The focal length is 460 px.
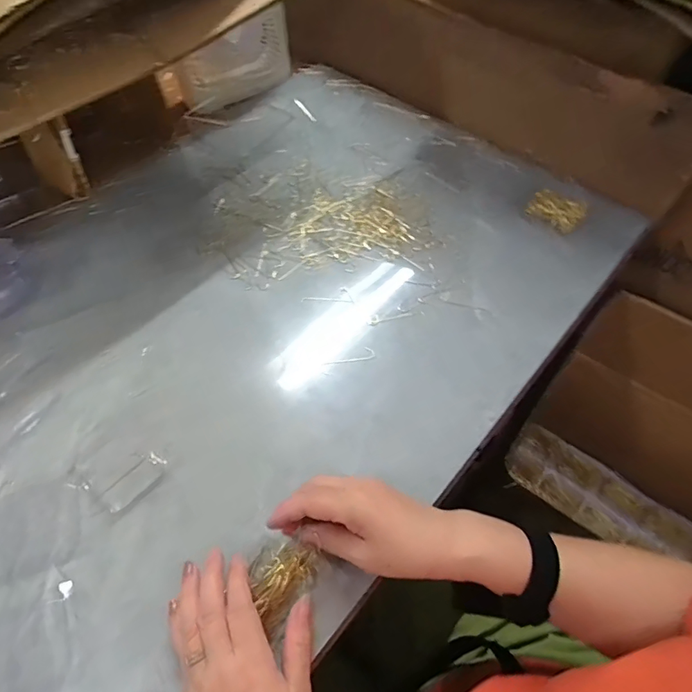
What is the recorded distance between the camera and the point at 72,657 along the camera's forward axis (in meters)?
0.345

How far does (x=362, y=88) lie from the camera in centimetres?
77.5

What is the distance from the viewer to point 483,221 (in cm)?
59.1

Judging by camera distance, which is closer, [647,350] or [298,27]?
[647,350]

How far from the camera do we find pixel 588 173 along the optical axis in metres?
0.702

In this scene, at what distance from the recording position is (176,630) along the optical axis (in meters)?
0.330

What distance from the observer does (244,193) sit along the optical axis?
0.633 metres

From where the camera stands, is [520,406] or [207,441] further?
[520,406]

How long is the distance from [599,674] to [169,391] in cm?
40.8

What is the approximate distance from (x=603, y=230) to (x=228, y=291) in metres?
0.472

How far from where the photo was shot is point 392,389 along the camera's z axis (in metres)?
0.471

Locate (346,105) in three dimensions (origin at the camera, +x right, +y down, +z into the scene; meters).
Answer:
(0.002, -0.398, 0.757)

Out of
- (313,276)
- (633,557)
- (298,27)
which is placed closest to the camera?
(633,557)

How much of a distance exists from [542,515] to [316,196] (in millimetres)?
480

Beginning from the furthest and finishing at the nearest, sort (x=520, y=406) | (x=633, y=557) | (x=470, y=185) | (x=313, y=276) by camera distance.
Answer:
1. (x=470, y=185)
2. (x=313, y=276)
3. (x=520, y=406)
4. (x=633, y=557)

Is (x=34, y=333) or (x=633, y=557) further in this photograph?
(x=34, y=333)

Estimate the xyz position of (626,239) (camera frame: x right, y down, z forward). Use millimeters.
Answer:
(356, -135, 580)

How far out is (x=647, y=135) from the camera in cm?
54.4

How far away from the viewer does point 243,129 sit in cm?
70.8

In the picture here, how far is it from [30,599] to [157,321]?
10.77 inches

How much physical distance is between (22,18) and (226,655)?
0.501 meters

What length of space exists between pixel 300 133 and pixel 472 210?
0.300m

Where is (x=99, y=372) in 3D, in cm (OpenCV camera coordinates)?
(-25.6, 2.8, 47.6)
